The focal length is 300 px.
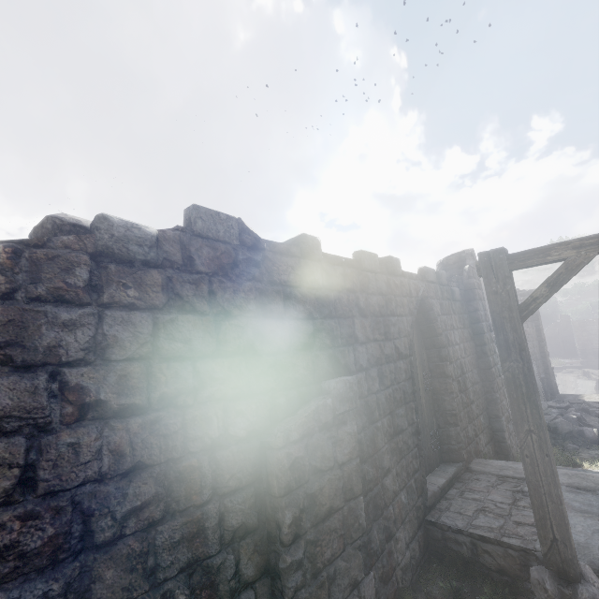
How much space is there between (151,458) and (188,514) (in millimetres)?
596

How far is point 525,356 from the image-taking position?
3408 millimetres

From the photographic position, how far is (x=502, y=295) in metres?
3.58

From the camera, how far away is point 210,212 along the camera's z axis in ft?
10.5

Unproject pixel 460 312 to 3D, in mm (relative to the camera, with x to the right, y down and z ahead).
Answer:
(4853, 382, 9055)

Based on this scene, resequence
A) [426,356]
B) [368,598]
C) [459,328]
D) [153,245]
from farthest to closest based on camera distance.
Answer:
[459,328], [426,356], [368,598], [153,245]

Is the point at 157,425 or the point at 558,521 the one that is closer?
the point at 157,425

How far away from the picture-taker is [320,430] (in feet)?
11.1

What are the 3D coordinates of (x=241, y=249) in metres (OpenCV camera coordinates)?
(-0.67, -0.57, 3.41)

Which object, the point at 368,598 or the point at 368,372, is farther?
the point at 368,372

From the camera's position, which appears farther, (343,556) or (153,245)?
(343,556)

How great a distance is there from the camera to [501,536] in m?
4.81

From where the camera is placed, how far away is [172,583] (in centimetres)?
230

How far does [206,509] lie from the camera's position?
2.58m

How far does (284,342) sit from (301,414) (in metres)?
0.84

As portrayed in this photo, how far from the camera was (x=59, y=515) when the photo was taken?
1.92 meters

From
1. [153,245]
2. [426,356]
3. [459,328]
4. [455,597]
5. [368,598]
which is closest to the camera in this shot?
[153,245]

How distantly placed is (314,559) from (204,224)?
3599mm

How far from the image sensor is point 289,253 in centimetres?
394

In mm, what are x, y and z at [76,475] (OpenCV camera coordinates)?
(-1501, 1186, 2014)

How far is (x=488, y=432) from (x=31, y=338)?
1055 cm

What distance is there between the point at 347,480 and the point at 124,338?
116 inches

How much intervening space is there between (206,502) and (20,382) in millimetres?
1713
